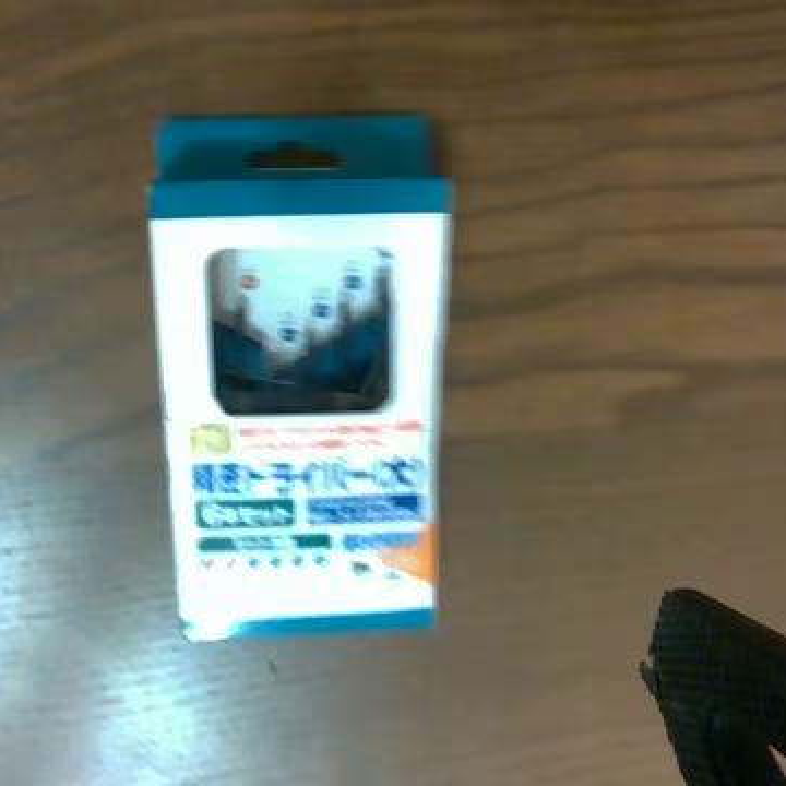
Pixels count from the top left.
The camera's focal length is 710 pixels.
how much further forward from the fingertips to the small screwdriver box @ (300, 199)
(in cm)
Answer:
11.2 centimetres
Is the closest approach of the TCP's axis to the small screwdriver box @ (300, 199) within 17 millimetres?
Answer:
No
